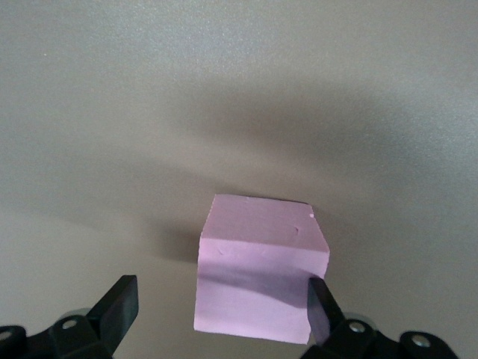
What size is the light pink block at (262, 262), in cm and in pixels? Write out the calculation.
Physical size ≈ 8.1 cm
Endpoints: (253, 337), (270, 199)
Size in pixels = √((270 - 253)² + (337 - 199)²) = 139 px
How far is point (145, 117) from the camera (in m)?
0.180
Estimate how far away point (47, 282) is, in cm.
22.8
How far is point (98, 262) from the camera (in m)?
0.219
